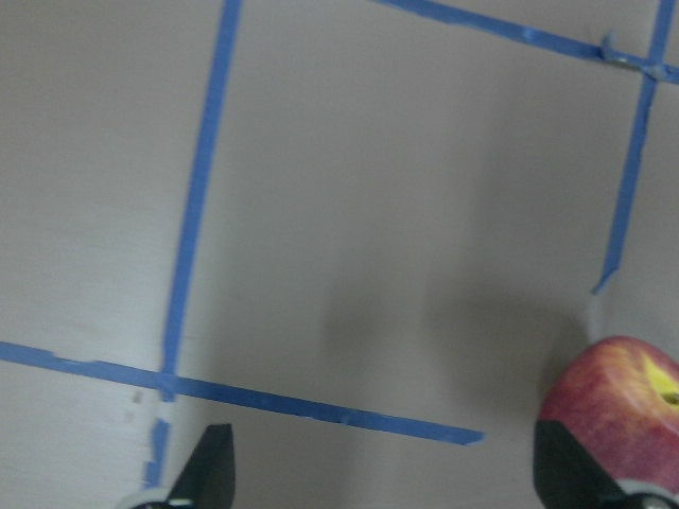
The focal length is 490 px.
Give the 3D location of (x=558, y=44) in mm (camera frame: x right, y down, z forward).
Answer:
(128, -126, 291)

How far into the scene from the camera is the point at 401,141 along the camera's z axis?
0.940 feet

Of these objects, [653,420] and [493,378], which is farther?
[493,378]

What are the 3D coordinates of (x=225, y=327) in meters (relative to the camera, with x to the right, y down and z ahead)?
(-0.067, 0.041, 0.284)

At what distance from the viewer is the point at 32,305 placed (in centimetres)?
27.5

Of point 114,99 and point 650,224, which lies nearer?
point 114,99

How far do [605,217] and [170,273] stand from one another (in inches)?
10.22

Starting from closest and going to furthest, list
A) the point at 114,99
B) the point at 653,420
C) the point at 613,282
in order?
the point at 653,420 → the point at 114,99 → the point at 613,282

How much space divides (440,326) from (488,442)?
78 mm

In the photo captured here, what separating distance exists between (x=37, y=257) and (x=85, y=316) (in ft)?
0.138

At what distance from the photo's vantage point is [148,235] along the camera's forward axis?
278 mm

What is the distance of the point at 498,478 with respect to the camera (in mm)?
300

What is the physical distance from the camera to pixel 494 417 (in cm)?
29.8

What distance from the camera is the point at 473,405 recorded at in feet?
0.973

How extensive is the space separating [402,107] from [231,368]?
0.593ft

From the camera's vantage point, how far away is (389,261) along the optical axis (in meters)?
0.289

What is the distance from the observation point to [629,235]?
0.299 meters

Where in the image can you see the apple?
(621, 407)
